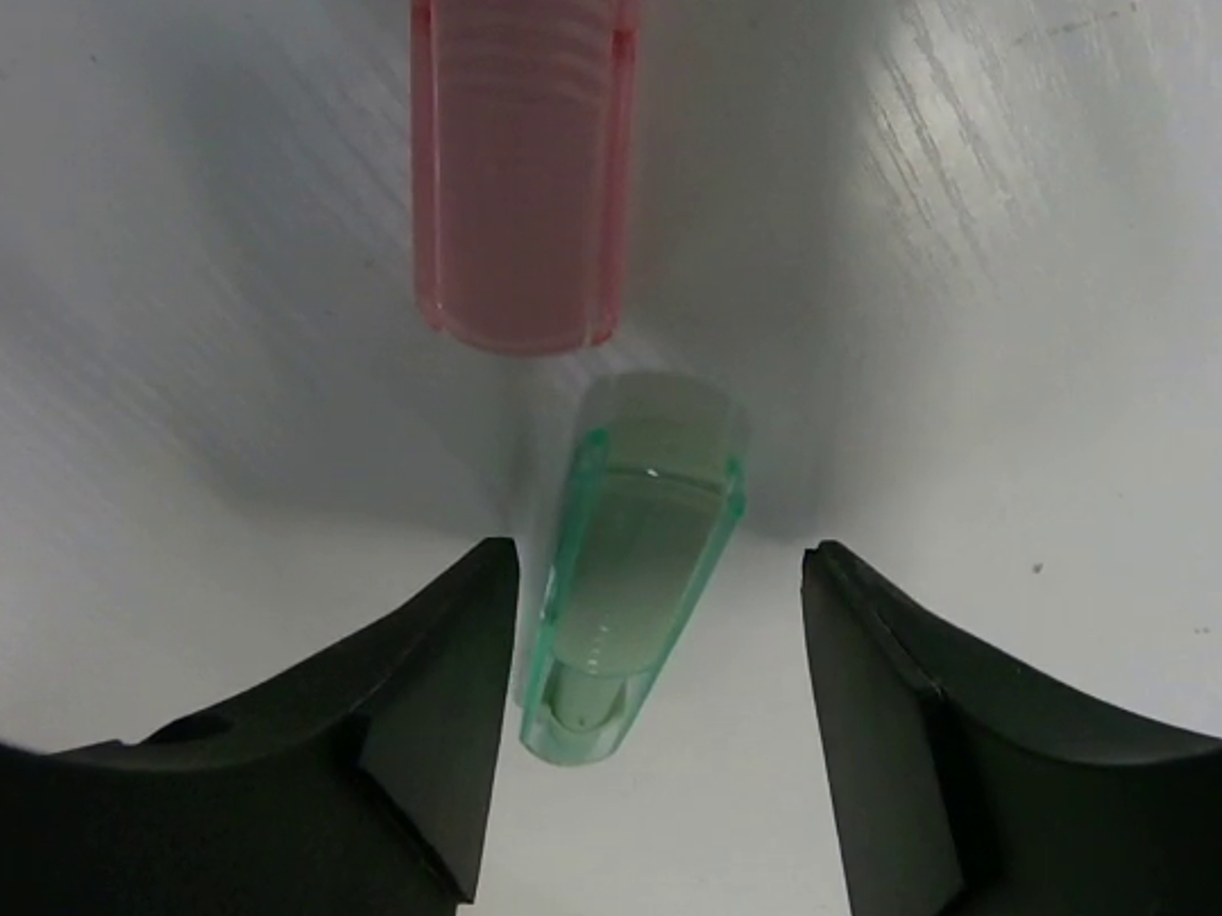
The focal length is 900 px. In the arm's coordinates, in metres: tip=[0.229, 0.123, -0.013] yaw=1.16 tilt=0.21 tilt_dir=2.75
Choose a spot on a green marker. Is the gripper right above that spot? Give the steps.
Green marker: pixel (654, 479)
Spot straight below the gripper: (657, 551)
Gap right in the image ≈ 0.000 m
Gap up in the image ≈ 0.020 m
Image right, in the arm's axes = (cos(yaw), sin(yaw)) = (cos(1.16), sin(1.16)) = (0.399, 0.917)
Image up, in the arm's axes = (-sin(yaw), cos(yaw)) = (-0.917, 0.399)
Move = gap right × image right + gap up × image up = 0.000 × (0.399, 0.917) + 0.020 × (-0.917, 0.399) = (-0.018, 0.008) m
Goal = tip + move = (0.229, 0.123) + (-0.018, 0.008) = (0.211, 0.131) m
Length of the move = √((-0.018)² + 0.008²) = 0.01970 m
Lined up (within 0.02 m)? 0.01970 < 0.02, so yes
